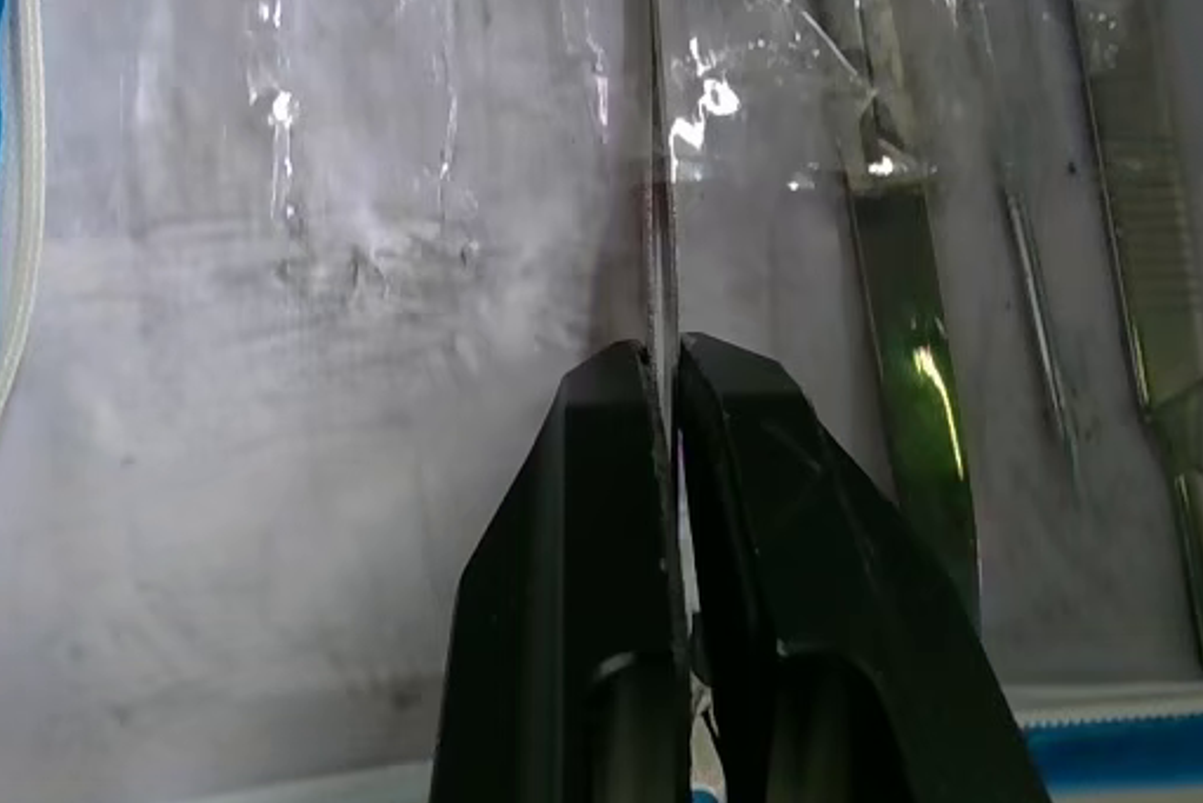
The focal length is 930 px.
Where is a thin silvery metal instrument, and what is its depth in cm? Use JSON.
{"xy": [1128, 97], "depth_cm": 12.1}
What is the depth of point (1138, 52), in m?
0.123
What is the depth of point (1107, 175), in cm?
11.9
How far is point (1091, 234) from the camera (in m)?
0.117
